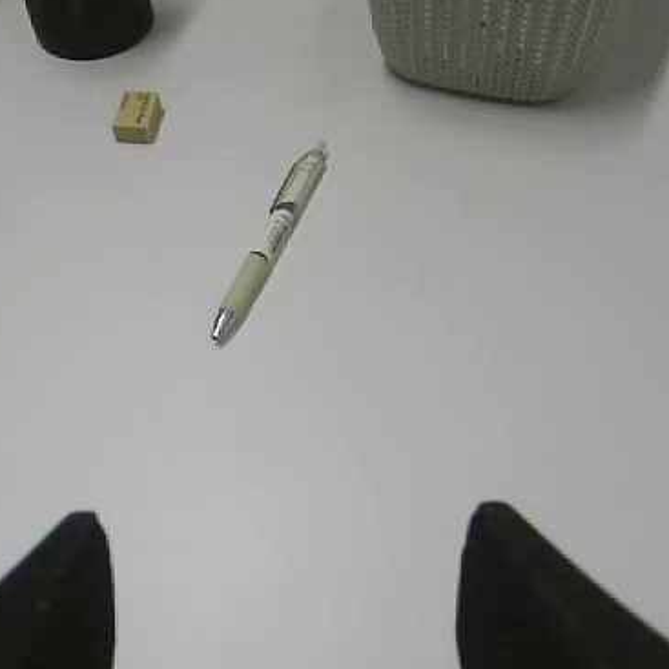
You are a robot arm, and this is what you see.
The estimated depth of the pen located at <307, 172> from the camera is 47.9 centimeters.
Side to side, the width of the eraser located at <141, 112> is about 2.6 centimeters.
